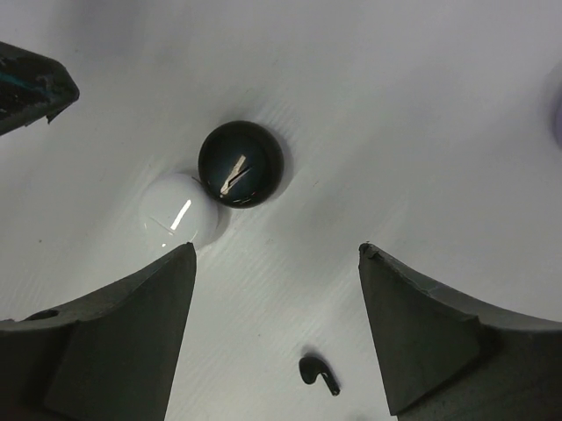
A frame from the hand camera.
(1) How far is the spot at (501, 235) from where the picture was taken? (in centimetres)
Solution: approx. 18.5 centimetres
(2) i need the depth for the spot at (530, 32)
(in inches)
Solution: approx. 6.6 inches
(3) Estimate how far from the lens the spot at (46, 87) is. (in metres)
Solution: approx. 0.102 metres
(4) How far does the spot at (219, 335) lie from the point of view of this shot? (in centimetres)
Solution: approx. 22.6 centimetres
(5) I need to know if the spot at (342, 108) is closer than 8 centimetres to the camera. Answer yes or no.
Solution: no
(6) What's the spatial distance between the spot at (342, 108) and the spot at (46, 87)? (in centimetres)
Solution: approx. 13.9 centimetres
